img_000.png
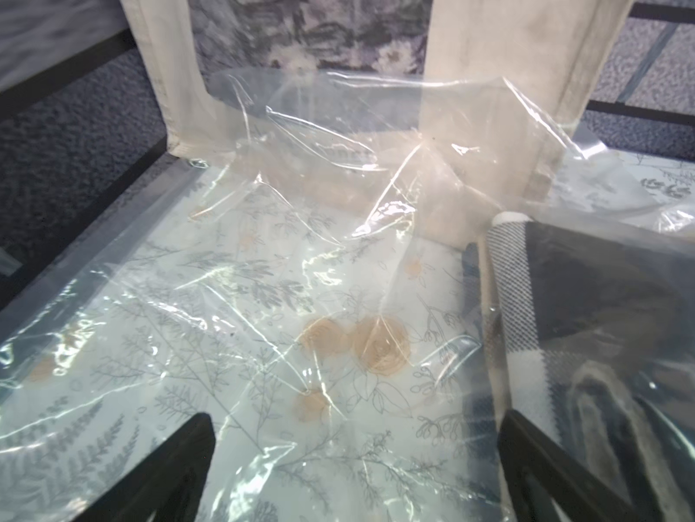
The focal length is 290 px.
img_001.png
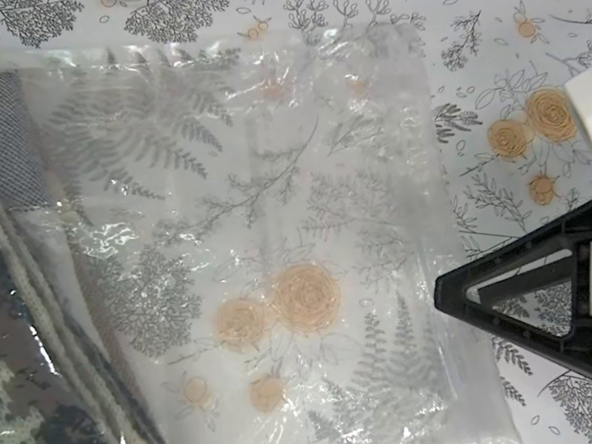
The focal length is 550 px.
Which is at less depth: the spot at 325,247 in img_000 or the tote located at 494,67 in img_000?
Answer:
Of the spot at 325,247 in img_000 and the tote located at 494,67 in img_000, the camera is closer to the tote located at 494,67 in img_000.
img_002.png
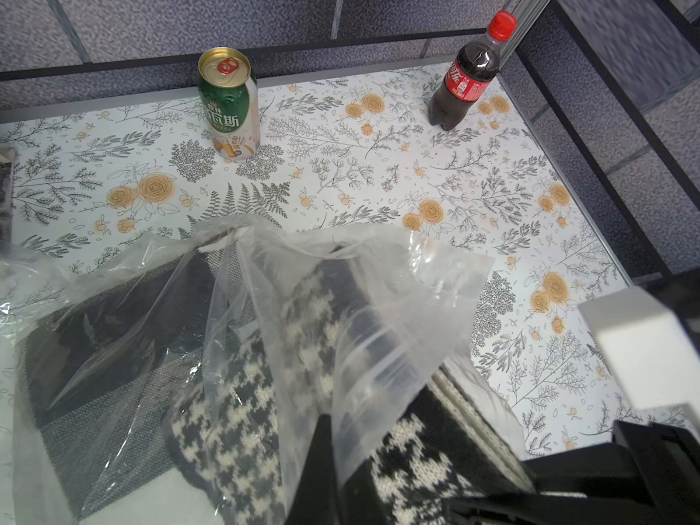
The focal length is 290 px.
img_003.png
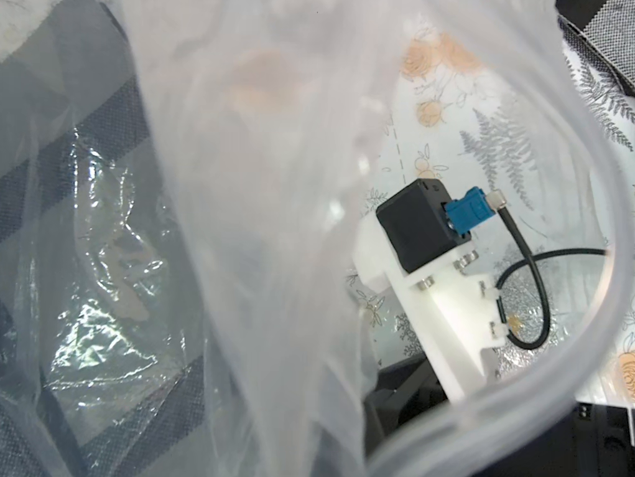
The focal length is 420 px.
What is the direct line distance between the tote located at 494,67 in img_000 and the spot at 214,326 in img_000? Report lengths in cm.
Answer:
From the tote located at 494,67 in img_000 to the spot at 214,326 in img_000 it is 22.0 centimetres.
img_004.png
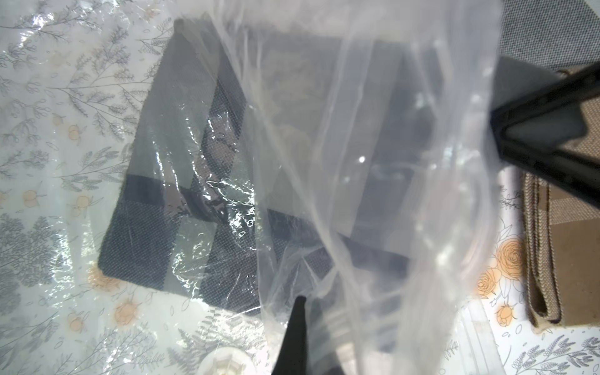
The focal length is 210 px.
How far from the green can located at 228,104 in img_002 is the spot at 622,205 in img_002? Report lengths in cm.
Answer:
Measured in 3D, the distance from the spot at 622,205 in img_002 to the green can located at 228,104 in img_002 is 67.3 centimetres.
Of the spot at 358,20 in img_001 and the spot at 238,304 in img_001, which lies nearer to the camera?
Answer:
Of the spot at 358,20 in img_001 and the spot at 238,304 in img_001, the one in front from the camera's view is the spot at 238,304 in img_001.
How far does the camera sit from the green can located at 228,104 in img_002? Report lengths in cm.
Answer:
Judging by eye, the green can located at 228,104 in img_002 is 31.1 centimetres from the camera.
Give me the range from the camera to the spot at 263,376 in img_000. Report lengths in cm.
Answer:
The spot at 263,376 in img_000 is at a depth of 18.0 centimetres.
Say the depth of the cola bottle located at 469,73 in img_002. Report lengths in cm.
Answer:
Looking through the camera, the cola bottle located at 469,73 in img_002 is about 43.1 centimetres away.
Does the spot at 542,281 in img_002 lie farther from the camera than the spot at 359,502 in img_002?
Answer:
Yes.
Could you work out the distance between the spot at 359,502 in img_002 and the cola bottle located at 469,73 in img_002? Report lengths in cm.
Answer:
The straight-line distance between the spot at 359,502 in img_002 and the cola bottle located at 469,73 in img_002 is 50.3 centimetres.
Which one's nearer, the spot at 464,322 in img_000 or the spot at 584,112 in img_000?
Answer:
Measured from the camera, the closer of the spot at 464,322 in img_000 and the spot at 584,112 in img_000 is the spot at 464,322 in img_000.
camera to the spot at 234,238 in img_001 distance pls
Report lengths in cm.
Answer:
Measured from the camera, the spot at 234,238 in img_001 is 32.3 centimetres away.
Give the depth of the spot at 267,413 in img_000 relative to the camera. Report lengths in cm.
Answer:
The estimated depth of the spot at 267,413 in img_000 from the camera is 16.8 centimetres.
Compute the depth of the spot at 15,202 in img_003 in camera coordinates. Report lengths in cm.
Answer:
The camera sees the spot at 15,202 in img_003 at a depth of 26.6 centimetres.
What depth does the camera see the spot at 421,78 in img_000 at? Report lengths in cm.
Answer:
The spot at 421,78 in img_000 sits 16.6 centimetres from the camera.
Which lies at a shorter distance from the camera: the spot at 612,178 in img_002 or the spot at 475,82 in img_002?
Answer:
When the spot at 612,178 in img_002 and the spot at 475,82 in img_002 are compared by distance to the camera, the closer is the spot at 475,82 in img_002.
